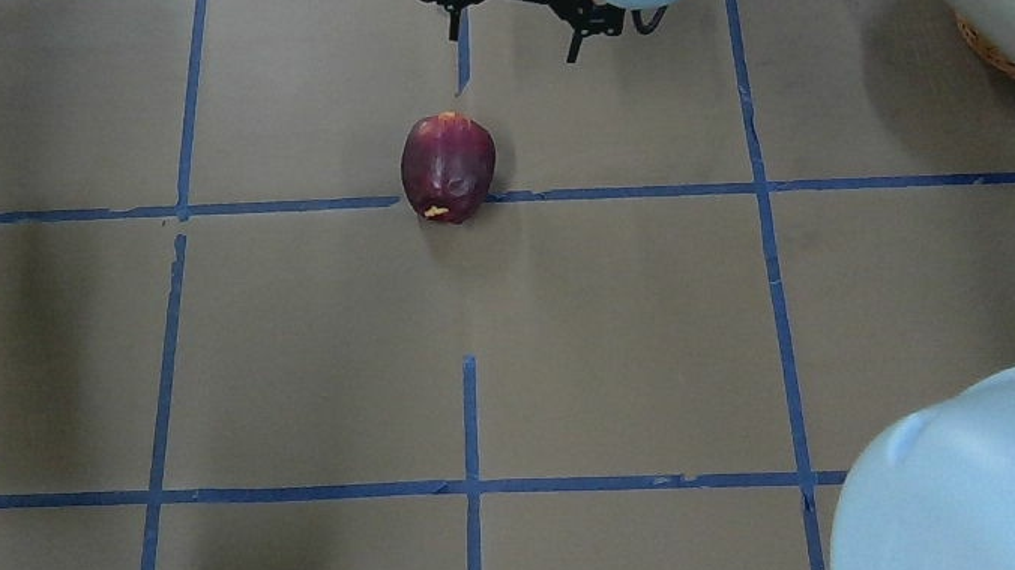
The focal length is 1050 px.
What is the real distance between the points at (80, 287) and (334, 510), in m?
0.285
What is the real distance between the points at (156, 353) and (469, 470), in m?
0.266
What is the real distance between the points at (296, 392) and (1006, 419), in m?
0.646
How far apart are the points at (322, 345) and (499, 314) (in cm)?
14.4
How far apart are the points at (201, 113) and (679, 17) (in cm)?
43.8
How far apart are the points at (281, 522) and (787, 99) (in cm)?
54.6
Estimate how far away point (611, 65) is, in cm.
93.5
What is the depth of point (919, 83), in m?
0.906
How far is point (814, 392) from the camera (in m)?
0.802
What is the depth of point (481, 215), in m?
0.862
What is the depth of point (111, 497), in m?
0.798
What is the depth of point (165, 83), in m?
0.947
